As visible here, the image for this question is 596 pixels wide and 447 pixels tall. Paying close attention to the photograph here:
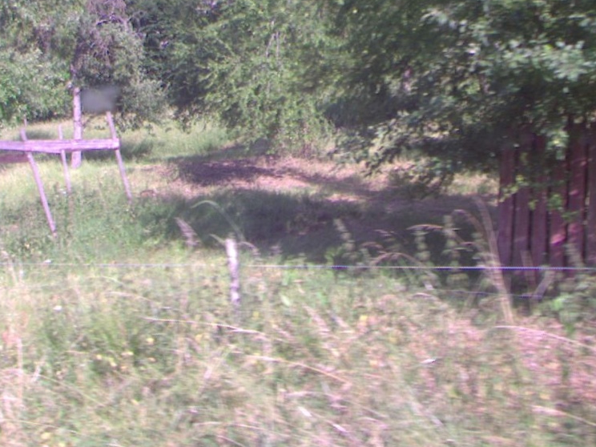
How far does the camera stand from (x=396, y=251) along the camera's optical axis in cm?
1091

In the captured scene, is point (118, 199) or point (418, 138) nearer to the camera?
point (418, 138)

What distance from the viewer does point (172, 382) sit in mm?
5011

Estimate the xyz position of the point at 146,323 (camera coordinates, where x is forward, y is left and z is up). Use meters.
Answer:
(5.46, 1.05, -0.67)

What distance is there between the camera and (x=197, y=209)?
13.9 metres

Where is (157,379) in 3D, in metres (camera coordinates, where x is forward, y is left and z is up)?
(4.97, 0.89, -0.96)

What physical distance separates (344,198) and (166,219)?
3.80 meters

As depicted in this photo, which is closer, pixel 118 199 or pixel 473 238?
pixel 473 238

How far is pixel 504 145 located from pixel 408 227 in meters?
3.38

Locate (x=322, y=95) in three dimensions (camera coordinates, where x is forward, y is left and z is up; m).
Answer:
(8.65, -0.27, 1.34)

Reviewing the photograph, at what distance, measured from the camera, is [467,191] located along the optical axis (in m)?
14.4

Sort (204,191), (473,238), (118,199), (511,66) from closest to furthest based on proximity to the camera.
1. (511,66)
2. (473,238)
3. (118,199)
4. (204,191)

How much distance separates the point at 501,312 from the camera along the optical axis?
315 inches

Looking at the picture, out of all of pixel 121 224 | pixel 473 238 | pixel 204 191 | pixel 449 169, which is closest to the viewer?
pixel 449 169

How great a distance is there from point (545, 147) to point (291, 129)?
8.49 meters

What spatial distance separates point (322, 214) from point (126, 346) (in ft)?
26.8

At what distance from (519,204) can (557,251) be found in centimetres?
64

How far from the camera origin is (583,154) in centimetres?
835

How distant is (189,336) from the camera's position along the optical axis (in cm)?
532

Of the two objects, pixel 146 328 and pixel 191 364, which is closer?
pixel 191 364

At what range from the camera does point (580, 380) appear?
614 centimetres

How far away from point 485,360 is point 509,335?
0.77 meters

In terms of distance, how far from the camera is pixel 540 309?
831cm
